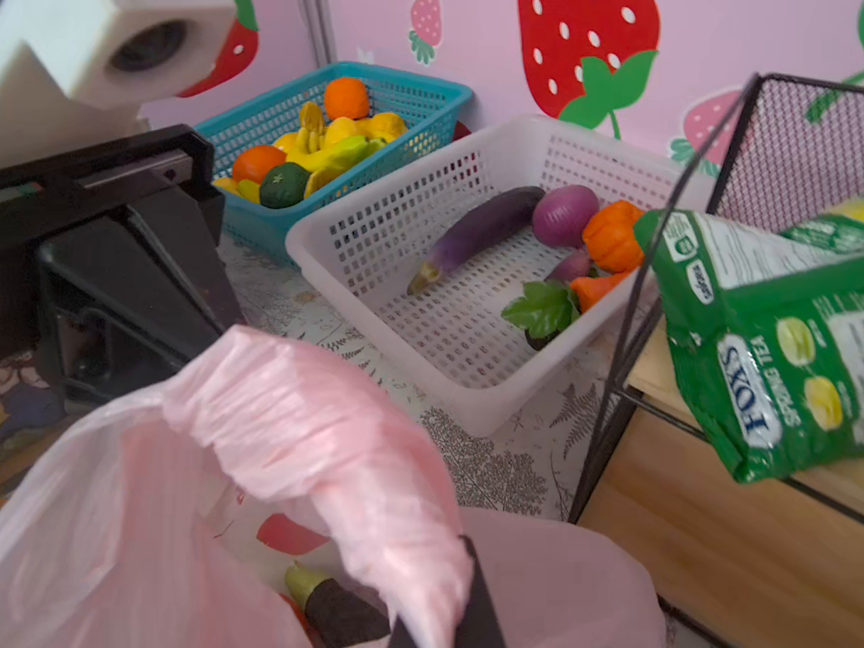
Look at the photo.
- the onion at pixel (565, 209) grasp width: 6 centimetres
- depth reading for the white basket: 48 centimetres
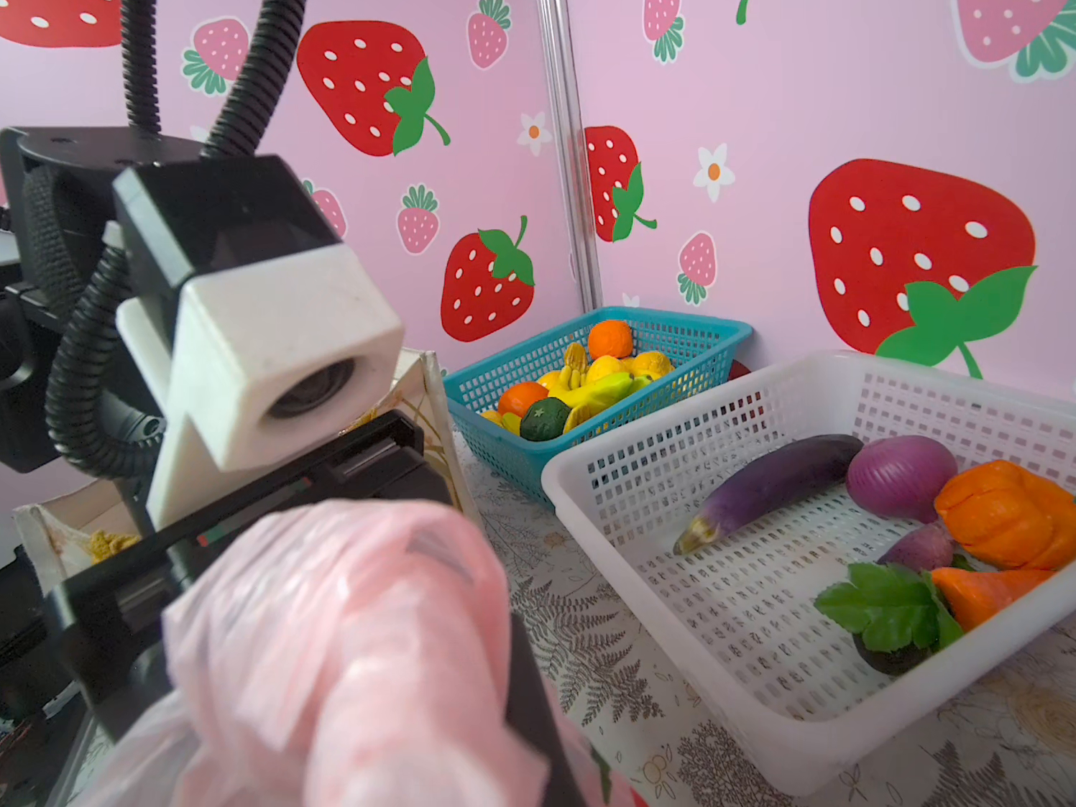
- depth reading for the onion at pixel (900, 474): 38 centimetres
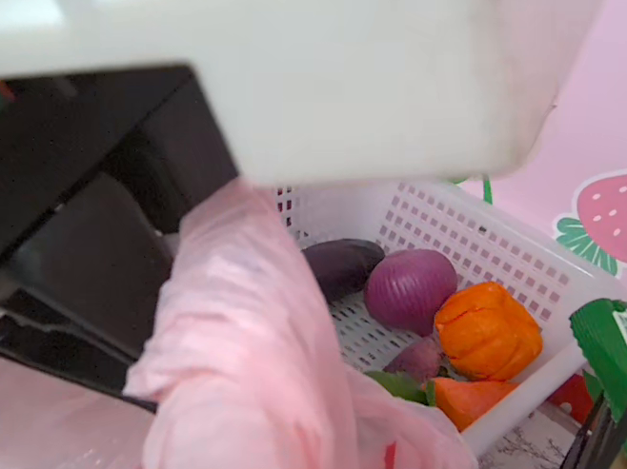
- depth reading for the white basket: 52 centimetres
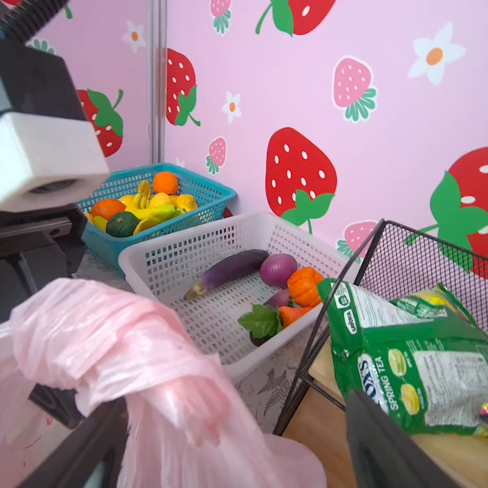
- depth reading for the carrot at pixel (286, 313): 43 centimetres
